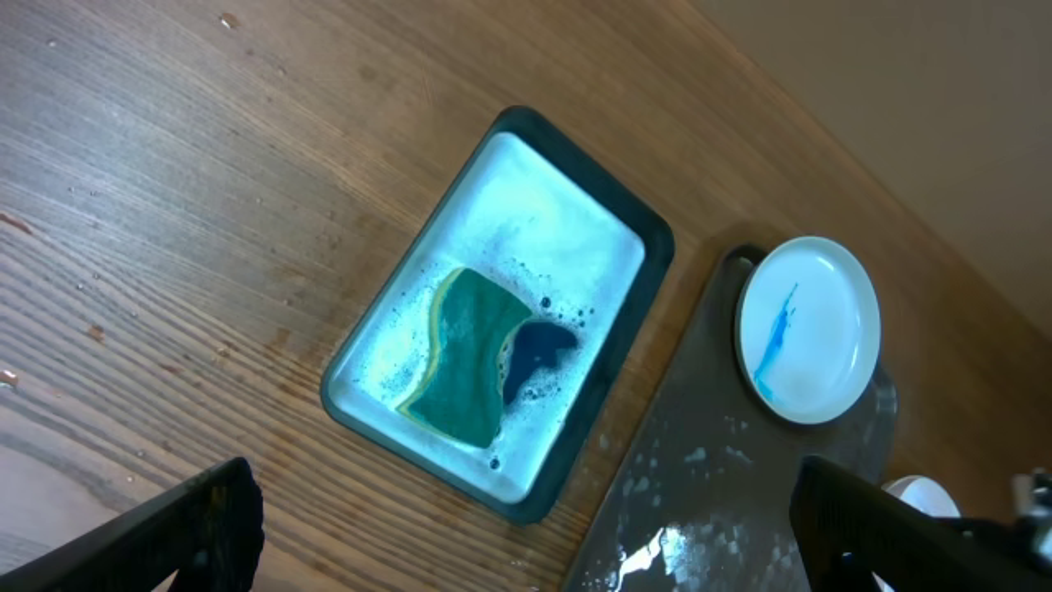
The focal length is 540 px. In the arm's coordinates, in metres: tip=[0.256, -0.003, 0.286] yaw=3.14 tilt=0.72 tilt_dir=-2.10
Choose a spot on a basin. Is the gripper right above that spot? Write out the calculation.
Basin: pixel (569, 214)
Going straight down, the gripper lands at: (347, 406)
Gap right in the picture: about 0.171 m
Gap up in the picture: about 0.157 m
Picture right, in the arm's axes = (cos(yaw), sin(yaw)) = (cos(3.14), sin(3.14)) = (-1.000, 0.002)
Picture up, in the arm's axes = (-sin(yaw), cos(yaw)) = (-0.002, -1.000)
Move = gap right * picture right + gap up * picture up = 0.171 * (-1.000, 0.002) + 0.157 * (-0.002, -1.000) = (-0.171, -0.157) m
New position = tip + move = (0.256, -0.003) + (-0.171, -0.157) = (0.085, -0.160) m
Distance to move = sqrt((-0.171)^2 + (-0.157)^2) = 0.232 m
Lined up (within 0.02 m)? 0.232 >= 0.02, so no
